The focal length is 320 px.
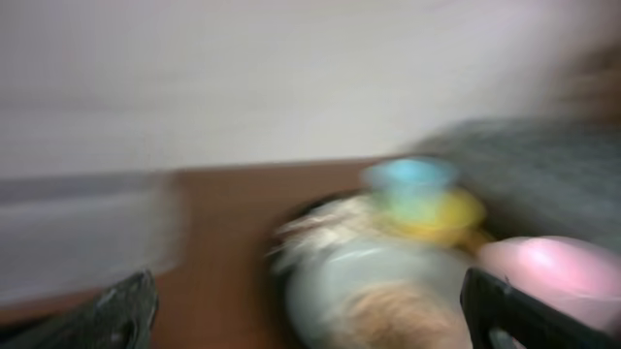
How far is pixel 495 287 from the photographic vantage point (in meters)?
0.08

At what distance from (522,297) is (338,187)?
1.654 ft

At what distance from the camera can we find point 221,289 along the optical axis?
335mm

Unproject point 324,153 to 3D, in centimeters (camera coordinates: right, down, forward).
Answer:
(2.7, -4.7, 67.6)

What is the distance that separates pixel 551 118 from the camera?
2.641 ft

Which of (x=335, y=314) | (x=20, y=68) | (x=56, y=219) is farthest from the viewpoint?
(x=20, y=68)

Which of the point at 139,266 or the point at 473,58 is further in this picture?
the point at 473,58

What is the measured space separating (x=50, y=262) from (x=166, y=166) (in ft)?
0.92

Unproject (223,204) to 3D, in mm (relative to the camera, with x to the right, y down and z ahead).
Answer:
(-139, 45, 496)

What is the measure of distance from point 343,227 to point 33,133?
0.53 meters

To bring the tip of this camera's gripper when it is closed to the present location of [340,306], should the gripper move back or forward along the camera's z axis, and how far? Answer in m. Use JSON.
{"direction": "forward", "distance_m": 0.224}

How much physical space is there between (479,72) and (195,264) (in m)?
0.68

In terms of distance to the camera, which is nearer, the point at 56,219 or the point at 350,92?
the point at 56,219

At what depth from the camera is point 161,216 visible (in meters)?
0.44

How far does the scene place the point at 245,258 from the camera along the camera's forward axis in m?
0.38

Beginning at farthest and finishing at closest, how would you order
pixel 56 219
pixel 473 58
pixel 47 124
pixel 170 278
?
1. pixel 473 58
2. pixel 47 124
3. pixel 56 219
4. pixel 170 278

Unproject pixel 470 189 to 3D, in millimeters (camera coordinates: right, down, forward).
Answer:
(305, 27, 604)

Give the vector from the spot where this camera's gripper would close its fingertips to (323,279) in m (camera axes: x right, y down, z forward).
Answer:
(0.014, 0.081, 0.251)

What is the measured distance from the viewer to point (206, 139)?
592 millimetres

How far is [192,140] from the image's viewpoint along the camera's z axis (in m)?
0.59

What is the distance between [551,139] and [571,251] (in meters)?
0.58

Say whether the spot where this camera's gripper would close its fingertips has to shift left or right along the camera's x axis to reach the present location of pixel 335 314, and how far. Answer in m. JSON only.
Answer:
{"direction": "right", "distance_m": 0.024}

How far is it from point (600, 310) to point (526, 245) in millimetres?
70

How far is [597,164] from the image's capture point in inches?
25.57

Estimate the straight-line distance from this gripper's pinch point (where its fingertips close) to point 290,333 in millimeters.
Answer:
224

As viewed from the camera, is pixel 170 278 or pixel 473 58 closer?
pixel 170 278

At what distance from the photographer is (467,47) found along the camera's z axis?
0.65m
